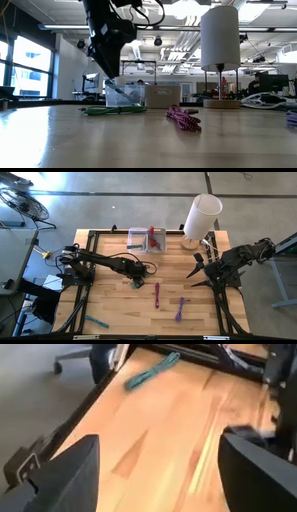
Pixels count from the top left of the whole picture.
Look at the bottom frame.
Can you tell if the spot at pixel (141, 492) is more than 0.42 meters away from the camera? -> yes
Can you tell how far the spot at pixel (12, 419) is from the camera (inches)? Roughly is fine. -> 67 inches
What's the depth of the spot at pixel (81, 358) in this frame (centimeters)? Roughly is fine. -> 202 centimeters
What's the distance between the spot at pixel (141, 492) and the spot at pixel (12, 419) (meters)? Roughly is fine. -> 1.35 meters
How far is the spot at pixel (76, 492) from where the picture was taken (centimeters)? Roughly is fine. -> 8 centimeters
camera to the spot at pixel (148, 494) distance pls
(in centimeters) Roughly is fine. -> 55 centimeters
